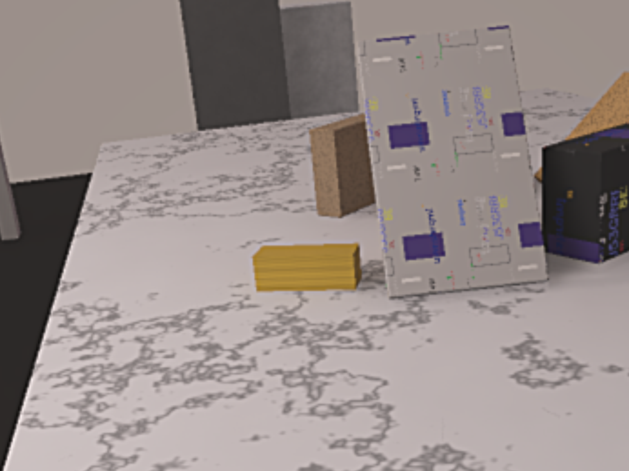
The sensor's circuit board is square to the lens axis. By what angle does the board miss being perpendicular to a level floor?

16 degrees

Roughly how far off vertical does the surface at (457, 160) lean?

30 degrees

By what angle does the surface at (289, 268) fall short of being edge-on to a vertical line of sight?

0 degrees

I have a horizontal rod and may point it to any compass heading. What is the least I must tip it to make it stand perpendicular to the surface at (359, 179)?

0 degrees

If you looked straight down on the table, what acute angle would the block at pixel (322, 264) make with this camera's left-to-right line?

12 degrees

